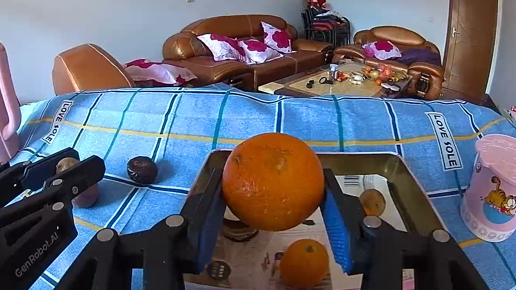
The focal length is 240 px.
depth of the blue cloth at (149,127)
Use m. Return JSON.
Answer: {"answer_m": 0.310}
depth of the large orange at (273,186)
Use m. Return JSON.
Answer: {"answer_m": 0.092}
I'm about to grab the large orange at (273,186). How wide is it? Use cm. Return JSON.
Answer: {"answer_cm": 4.3}
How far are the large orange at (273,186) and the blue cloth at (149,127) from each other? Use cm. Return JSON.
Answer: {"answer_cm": 27.8}
